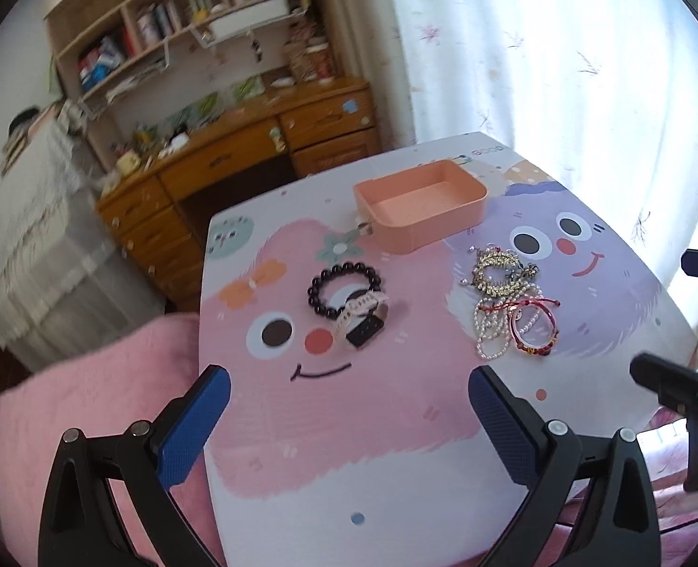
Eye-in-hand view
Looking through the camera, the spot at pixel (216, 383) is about 9.7 centimeters away.
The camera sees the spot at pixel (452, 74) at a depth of 56.0 centimeters.
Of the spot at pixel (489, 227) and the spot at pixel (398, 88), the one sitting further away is the spot at pixel (398, 88).
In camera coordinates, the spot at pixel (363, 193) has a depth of 44.8 centimeters.
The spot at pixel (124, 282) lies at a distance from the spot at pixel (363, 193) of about 124.9 centimeters.
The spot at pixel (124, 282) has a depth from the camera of 105.6 centimeters.
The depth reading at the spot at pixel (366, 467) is 23.5 centimeters.
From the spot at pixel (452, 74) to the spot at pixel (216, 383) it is 80.1 centimeters.
